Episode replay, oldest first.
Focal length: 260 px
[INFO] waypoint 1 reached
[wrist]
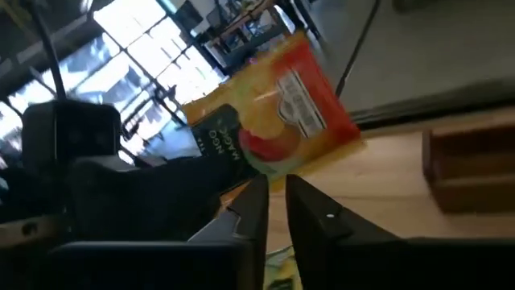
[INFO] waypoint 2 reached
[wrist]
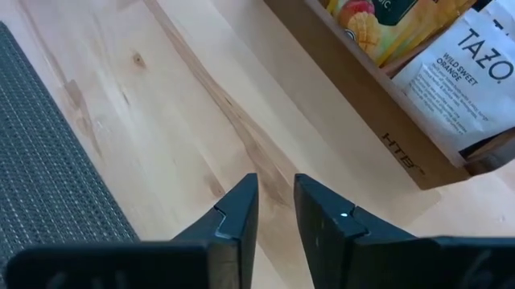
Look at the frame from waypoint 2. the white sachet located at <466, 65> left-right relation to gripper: Right
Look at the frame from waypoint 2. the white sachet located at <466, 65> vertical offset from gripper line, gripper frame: Up: 4.6cm
